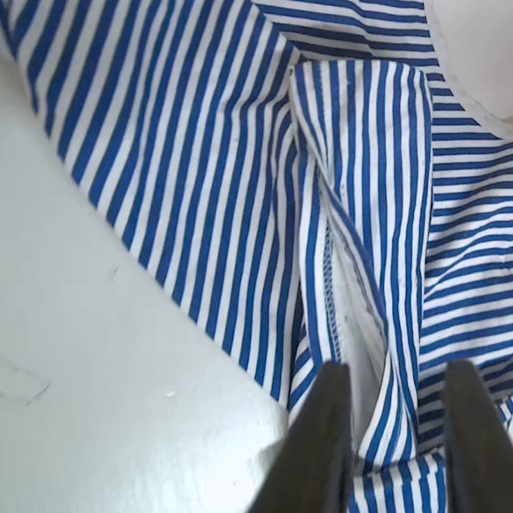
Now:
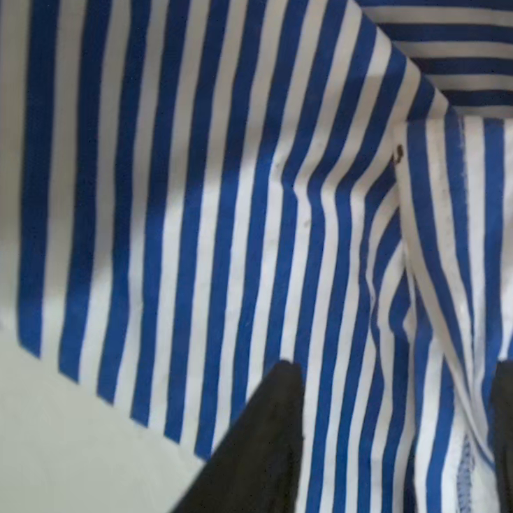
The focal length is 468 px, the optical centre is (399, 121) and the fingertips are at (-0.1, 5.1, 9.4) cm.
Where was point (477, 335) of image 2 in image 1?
[330, 166]
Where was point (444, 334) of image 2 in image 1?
[315, 155]
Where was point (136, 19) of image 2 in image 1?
[161, 18]
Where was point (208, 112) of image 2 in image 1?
[192, 63]
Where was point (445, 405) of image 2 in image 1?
[314, 215]
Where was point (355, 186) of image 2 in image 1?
[267, 105]
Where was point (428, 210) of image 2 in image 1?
[304, 95]
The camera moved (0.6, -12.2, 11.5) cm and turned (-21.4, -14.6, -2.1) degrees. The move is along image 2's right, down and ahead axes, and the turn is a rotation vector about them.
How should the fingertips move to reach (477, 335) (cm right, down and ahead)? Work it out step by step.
In image 1: (330, 166)
Lens distortion: small
With the camera's turn undone = (330, 166) rotated by (21.4, 14.6, 2.1) degrees = (453, -14)
Disparity in y = -14 − 335 = -349 px
Pixels from centre = -14 − 121 = -135 px
Depth = (focal length × move down − pixels from centre × move ahead) / disparity = (468 × (-12.2) − (-135) × 11.5) / (-349) = (-5709.6 − (-1552.5)) / (-349) = -4157.1 / (-349) = 11.9 cm
Right of the camera ≈ 2.0 cm
Down from the camera ≈ 5.1 cm
Offset = (right, down, depth) − fingertips = (2.0, 5.1, 11.9) − (-0.1, 5.1, 9.4) = (2.1, 0.0, 2.5) cm
Would closing now pinch that exact spot? no
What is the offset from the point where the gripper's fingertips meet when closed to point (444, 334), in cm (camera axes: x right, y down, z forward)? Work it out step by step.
In image 1: (315, 155)
Lens distortion: small
With the camera's turn undone = (315, 155) rotated by (21.4, 14.6, 2.1) degrees = (438, -26)
Disparity in y = -26 − 334 = -360 px
Pixels from centre = -26 − 121 = -147 px
Depth = (focal length × move down − pixels from centre × move ahead) / disparity = (468 × (-12.2) − (-147) × 11.5) / (-360) = (-5709.6 − (-1690.5)) / (-360) = -4019.1 / (-360) = 11.2 cm
Right of the camera ≈ 1.1 cm
Down from the camera ≈ 4.8 cm
Offset = (right, down, depth) − fingertips = (1.1, 4.8, 11.2) − (-0.1, 5.1, 9.4) = (1.2, -0.3, 1.8) cm
Would closing now pinch that exact spot? no
